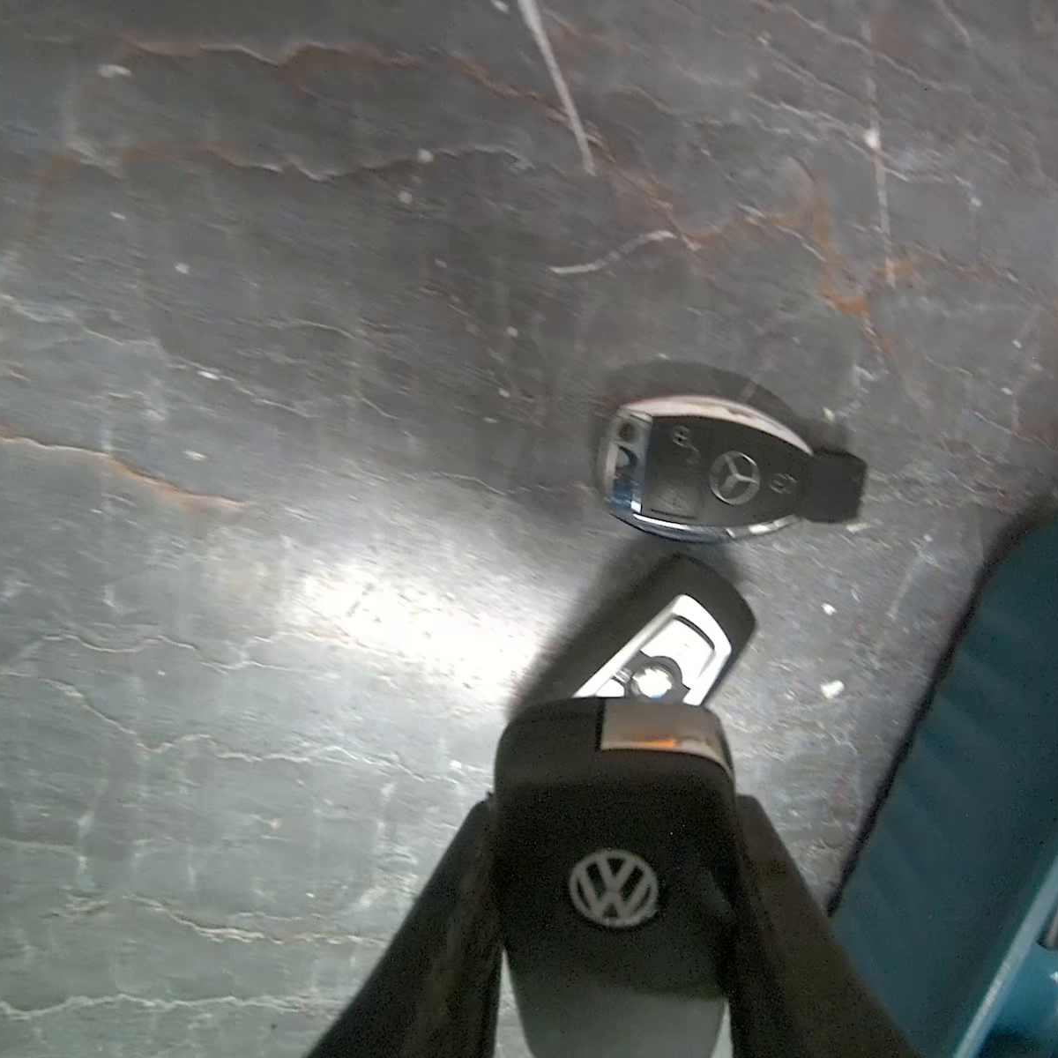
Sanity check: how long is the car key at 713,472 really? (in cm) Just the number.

7.5

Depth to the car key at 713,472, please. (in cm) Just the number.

15.5

